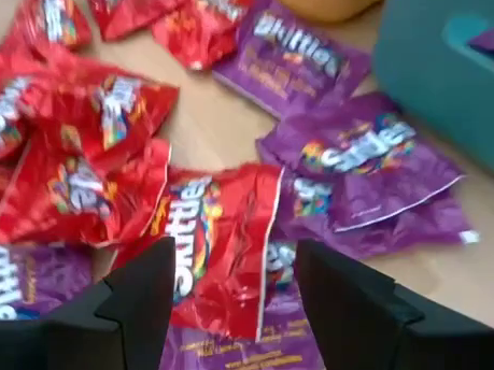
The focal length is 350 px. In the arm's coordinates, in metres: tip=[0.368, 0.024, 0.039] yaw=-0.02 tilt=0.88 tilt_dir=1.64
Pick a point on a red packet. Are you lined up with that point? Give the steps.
Red packet: at (215, 245)
Spot straight below the gripper: (241, 265)
Gap right in the picture: about -0.009 m
Gap up in the picture: about 0.009 m
Picture right, in the arm's axes = (cos(yaw), sin(yaw)) = (cos(-0.02), sin(-0.02)) = (1.000, -0.020)
Picture up, in the arm's axes = (-sin(yaw), cos(yaw)) = (0.020, 1.000)
Move = gap right * picture right + gap up * picture up = -0.009 * (1.000, -0.020) + 0.009 * (0.020, 1.000) = (-0.009, 0.009) m
New position = tip + move = (0.368, 0.024) + (-0.009, 0.009) = (0.359, 0.033) m
Length of the move = sqrt((-0.009)^2 + 0.009^2) = 0.013 m
Lined up (within 0.02 m)? 0.013 < 0.02, so yes
